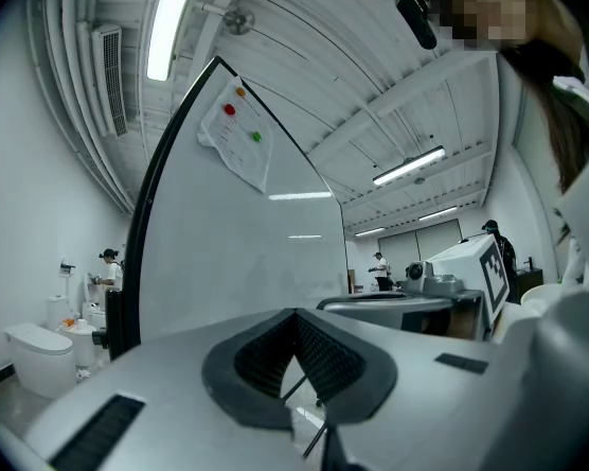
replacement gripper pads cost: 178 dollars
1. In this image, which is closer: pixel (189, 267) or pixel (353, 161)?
Pixel (189, 267)
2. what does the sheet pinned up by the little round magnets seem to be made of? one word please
paper
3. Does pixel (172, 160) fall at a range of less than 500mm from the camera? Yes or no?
Yes
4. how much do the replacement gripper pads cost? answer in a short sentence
the replacement gripper pads cost 178 dollars.
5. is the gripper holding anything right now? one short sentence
no, it doesn't look like the gripper is holding anything.
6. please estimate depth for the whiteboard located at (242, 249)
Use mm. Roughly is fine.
Around 305mm
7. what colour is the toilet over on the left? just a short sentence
the toilet is white.
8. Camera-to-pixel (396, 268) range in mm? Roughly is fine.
Around 4303mm
